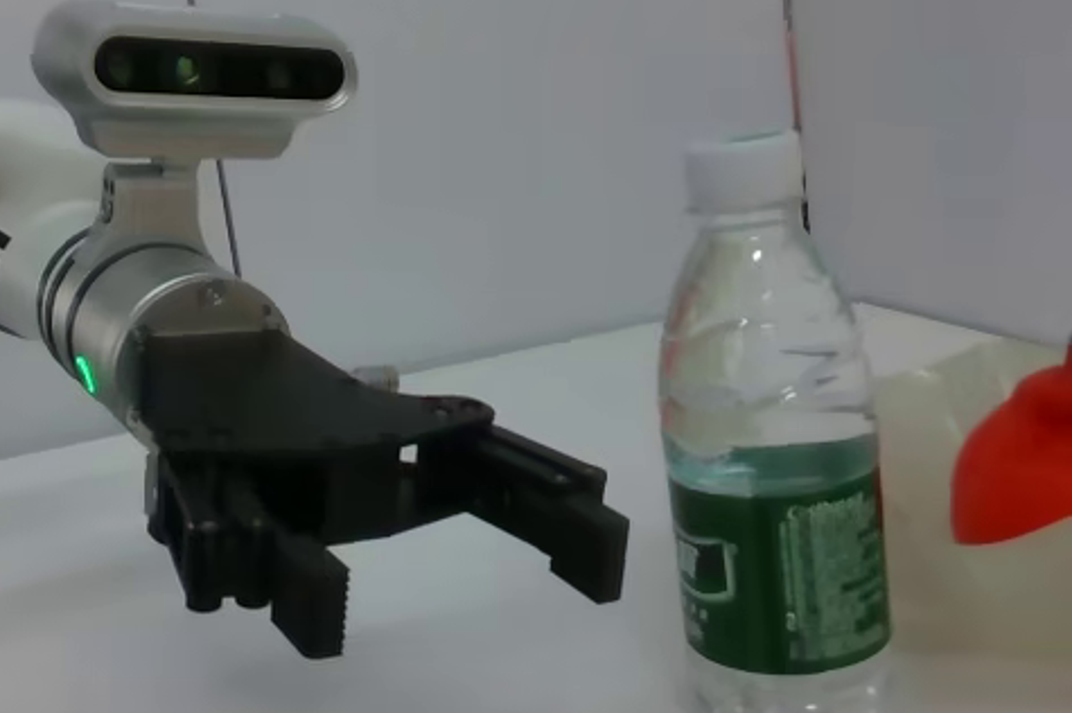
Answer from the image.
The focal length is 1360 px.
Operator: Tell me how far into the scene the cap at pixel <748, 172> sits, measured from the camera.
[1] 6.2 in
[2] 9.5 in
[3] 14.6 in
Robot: 3
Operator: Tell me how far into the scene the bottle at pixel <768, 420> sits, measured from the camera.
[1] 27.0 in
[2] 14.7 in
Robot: 2
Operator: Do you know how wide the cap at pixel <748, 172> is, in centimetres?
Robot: 1.9 cm.
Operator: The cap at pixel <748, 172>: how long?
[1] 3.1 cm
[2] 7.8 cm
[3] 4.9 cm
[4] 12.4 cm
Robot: 1
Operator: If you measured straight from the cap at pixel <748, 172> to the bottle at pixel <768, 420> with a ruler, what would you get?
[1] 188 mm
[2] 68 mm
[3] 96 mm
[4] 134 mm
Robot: 2
